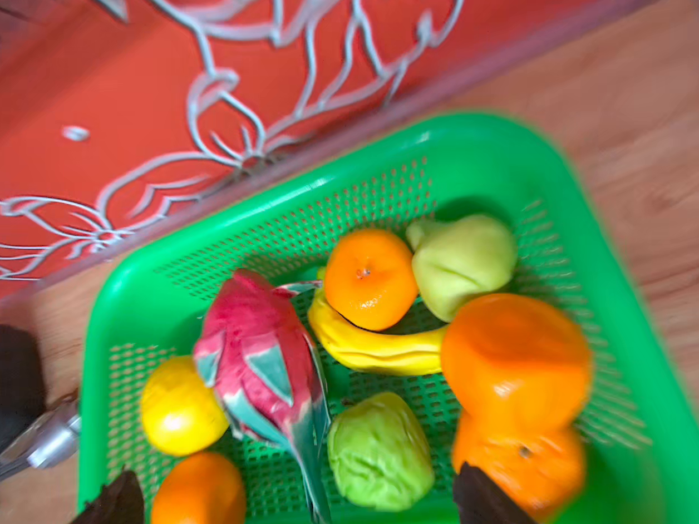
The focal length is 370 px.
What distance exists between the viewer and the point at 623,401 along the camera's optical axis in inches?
8.00

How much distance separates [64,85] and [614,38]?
18.18 inches

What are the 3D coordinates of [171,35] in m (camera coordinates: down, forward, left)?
(-0.170, 0.292, 0.144)

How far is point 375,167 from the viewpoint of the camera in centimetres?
27.0

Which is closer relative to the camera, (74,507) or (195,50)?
(195,50)

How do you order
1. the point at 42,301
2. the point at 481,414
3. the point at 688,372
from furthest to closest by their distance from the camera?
the point at 42,301
the point at 688,372
the point at 481,414

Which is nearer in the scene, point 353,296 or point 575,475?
point 575,475

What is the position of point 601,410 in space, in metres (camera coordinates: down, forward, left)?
(0.076, 0.221, -0.135)

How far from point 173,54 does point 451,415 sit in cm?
35.2

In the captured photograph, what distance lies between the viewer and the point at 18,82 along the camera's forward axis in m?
0.283

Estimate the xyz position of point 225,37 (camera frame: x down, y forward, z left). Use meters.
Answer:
(-0.173, 0.306, 0.104)

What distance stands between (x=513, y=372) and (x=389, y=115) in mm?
277

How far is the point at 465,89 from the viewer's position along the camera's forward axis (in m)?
0.377

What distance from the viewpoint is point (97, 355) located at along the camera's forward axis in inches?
11.80

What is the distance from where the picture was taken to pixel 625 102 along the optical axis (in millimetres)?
327

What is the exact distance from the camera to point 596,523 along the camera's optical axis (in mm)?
210

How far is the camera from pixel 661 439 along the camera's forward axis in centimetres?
18.3

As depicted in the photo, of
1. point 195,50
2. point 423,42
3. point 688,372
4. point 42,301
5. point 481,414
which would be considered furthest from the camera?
point 42,301

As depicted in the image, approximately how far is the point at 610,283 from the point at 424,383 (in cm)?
14.4

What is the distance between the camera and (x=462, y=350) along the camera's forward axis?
22.1 centimetres

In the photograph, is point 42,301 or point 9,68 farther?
point 42,301

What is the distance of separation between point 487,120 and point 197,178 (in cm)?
31.9

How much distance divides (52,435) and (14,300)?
0.943 feet
